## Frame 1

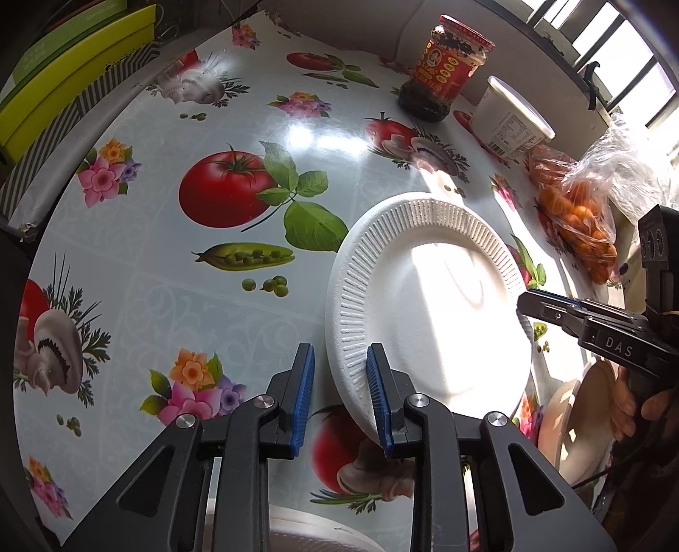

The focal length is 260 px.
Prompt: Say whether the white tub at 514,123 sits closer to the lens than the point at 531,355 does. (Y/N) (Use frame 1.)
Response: N.

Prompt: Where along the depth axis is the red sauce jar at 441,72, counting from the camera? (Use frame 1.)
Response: Roughly 0.190 m from the viewpoint.

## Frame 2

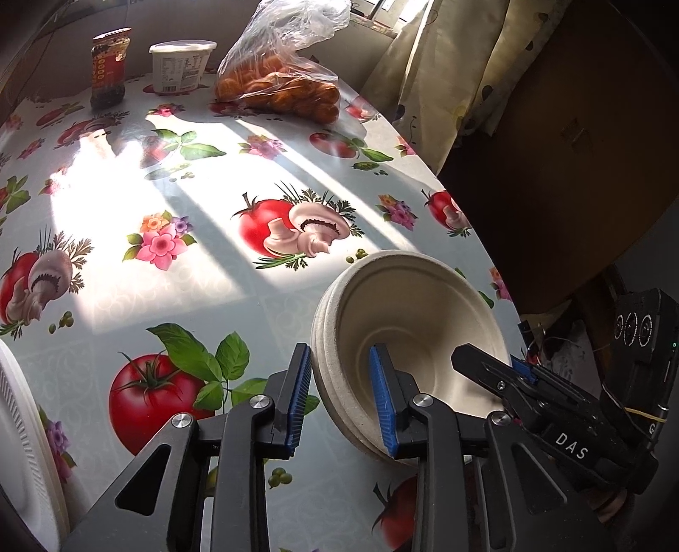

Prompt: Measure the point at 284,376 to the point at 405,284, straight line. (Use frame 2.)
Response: 0.107 m or so.

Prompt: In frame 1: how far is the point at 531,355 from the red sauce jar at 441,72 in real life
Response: They're about 0.285 m apart.

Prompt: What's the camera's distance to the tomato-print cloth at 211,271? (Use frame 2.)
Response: Approximately 0.169 m.

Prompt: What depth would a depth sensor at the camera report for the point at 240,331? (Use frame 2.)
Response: It's 0.157 m away.

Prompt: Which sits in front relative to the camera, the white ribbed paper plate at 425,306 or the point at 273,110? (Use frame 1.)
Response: Going with the white ribbed paper plate at 425,306.

